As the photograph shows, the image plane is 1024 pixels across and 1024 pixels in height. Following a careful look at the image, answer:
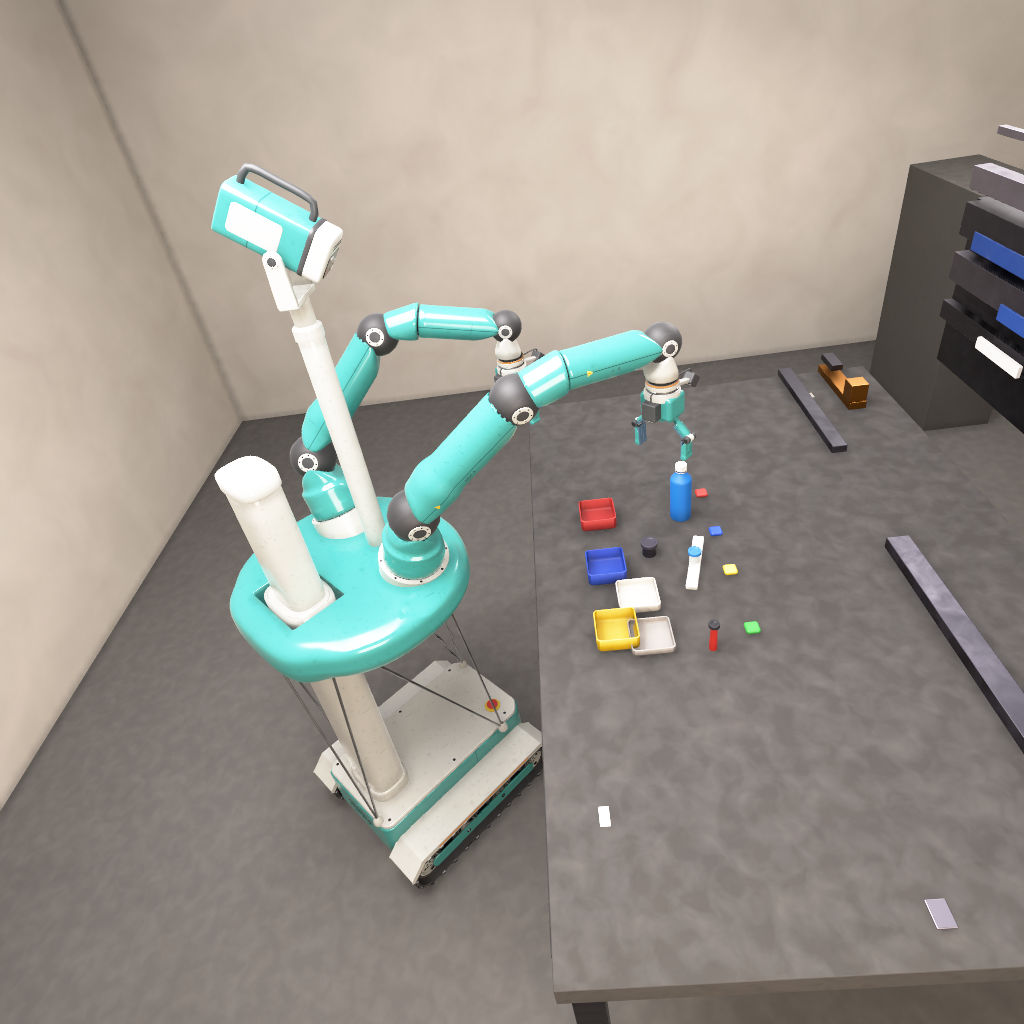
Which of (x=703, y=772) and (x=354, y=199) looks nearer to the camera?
(x=703, y=772)

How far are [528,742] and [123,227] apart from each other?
312.4 centimetres

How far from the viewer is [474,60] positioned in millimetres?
3178

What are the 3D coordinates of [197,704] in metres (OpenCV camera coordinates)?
(-1.168, 0.715, 2.532)

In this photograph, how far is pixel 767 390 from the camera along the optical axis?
218.4 cm

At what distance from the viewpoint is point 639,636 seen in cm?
141.1

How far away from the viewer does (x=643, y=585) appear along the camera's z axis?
61.69 inches

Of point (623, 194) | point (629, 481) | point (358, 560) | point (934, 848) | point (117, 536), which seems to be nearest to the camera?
point (934, 848)

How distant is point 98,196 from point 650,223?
2692mm

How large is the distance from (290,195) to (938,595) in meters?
3.453

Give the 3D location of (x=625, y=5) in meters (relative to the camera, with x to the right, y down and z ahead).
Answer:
(0.508, -2.268, 3.054)

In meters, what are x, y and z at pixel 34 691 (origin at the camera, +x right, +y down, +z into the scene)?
(-1.736, 0.653, 2.479)

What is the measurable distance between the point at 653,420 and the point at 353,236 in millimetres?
2924

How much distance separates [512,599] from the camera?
273.5 centimetres

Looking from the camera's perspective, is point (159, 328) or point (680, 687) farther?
point (159, 328)

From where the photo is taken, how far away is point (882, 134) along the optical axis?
11.046 ft

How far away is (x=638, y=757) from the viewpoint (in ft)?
4.048

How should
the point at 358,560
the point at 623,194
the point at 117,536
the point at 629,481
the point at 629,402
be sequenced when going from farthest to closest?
the point at 623,194
the point at 117,536
the point at 629,402
the point at 629,481
the point at 358,560

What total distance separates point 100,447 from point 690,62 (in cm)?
320.5

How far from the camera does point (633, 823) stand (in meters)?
1.140

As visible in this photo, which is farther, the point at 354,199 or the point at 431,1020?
the point at 354,199

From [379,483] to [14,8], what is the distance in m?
2.440

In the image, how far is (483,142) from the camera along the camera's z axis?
11.105 feet
